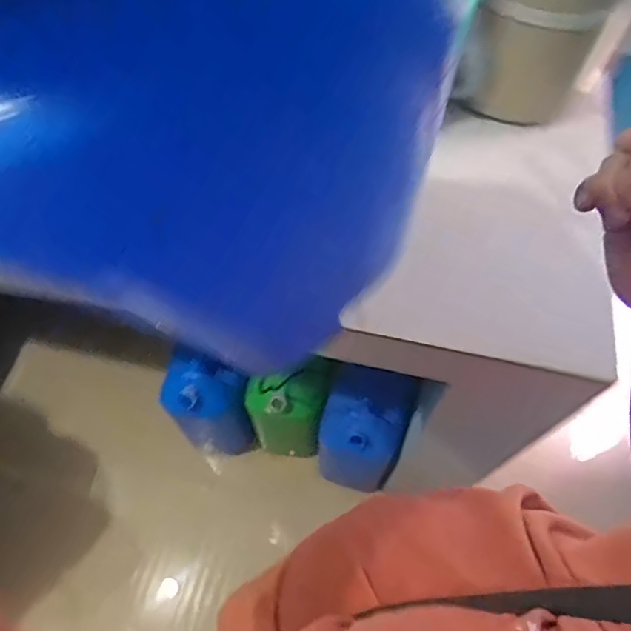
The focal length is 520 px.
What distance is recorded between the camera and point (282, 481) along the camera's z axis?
248.5cm

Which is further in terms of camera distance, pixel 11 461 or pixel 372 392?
pixel 11 461

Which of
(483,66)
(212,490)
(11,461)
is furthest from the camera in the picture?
(212,490)

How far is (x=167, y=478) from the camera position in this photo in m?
2.30

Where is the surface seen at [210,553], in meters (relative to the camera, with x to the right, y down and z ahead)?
(-0.503, 1.138, 2.463)

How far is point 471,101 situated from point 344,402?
0.64 metres

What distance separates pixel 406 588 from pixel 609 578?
11.5 centimetres

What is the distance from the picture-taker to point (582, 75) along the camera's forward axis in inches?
31.67

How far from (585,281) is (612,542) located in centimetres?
49.9

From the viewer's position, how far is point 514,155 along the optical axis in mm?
767

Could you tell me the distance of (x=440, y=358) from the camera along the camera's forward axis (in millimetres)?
661

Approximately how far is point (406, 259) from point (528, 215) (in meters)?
0.19

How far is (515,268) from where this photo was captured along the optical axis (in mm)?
733

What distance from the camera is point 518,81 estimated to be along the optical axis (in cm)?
80.9

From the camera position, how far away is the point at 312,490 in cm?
250.0

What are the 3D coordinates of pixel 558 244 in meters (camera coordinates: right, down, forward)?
(0.337, -0.099, 0.733)

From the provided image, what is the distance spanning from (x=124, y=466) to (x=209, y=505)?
0.44m

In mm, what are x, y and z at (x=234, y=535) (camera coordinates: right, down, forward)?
(-391, 1051, 2470)

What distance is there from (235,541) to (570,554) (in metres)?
2.43

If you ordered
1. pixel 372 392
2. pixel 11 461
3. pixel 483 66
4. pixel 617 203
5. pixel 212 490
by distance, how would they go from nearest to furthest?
pixel 617 203 → pixel 483 66 → pixel 372 392 → pixel 11 461 → pixel 212 490

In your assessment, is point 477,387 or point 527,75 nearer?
point 477,387

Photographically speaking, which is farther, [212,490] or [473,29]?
[212,490]

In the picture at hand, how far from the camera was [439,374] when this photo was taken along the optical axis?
69.8 cm
